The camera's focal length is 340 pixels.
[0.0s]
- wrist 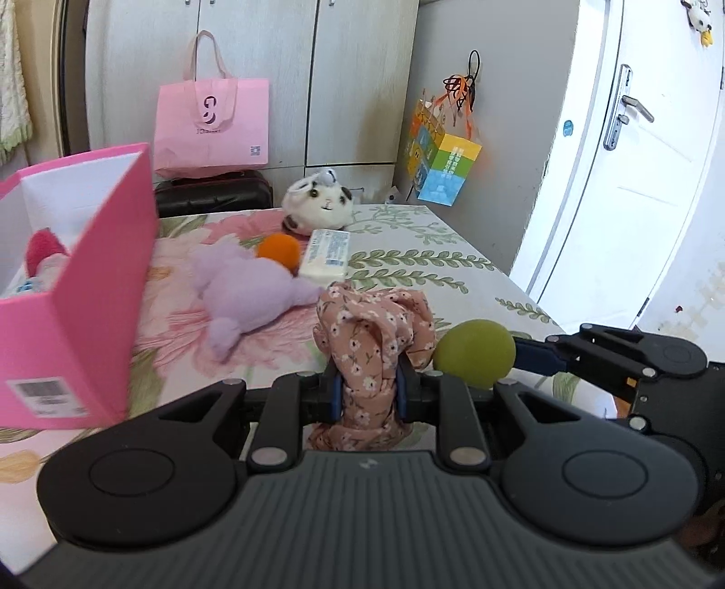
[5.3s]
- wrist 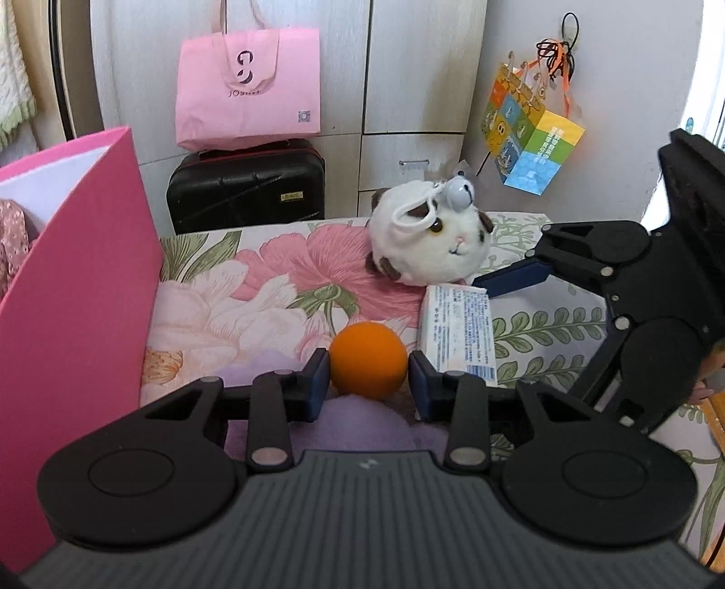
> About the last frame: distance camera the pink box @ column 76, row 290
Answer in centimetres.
10.1 centimeters
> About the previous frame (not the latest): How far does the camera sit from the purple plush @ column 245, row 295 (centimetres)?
23.9 centimeters
